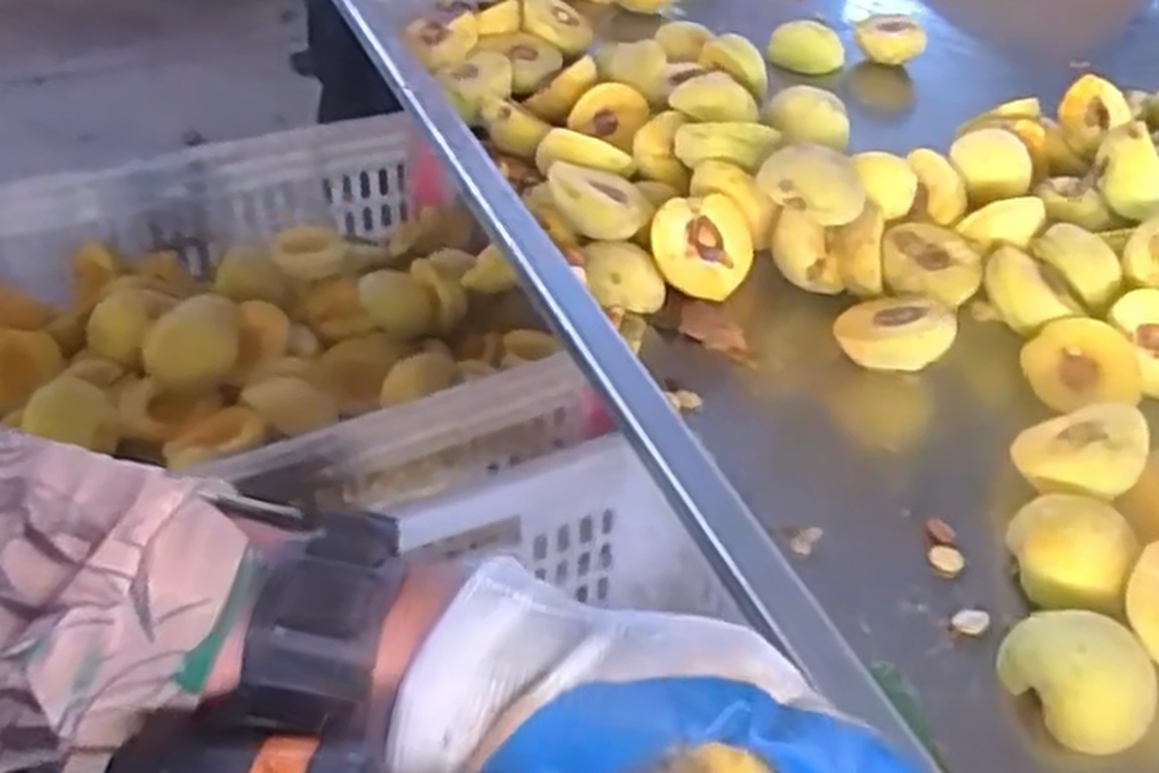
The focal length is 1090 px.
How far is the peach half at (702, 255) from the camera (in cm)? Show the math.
Endpoints: (711, 192), (712, 304)
Actual size ≈ 6.4 cm
Size in the image = √((712 - 711)² + (304 - 192)²) = 112 px
Depth = focal length × actual size / size in the image = 1090 × 6.4 / 112 = 62.3 cm
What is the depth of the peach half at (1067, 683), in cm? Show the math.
Endpoints: (998, 677), (1157, 677)
Actual size ≈ 6.4 cm
Size in the image = 1157 - 998 = 159 px
Depth = focal length × actual size / size in the image = 1090 × 6.4 / 159 = 43.9 cm
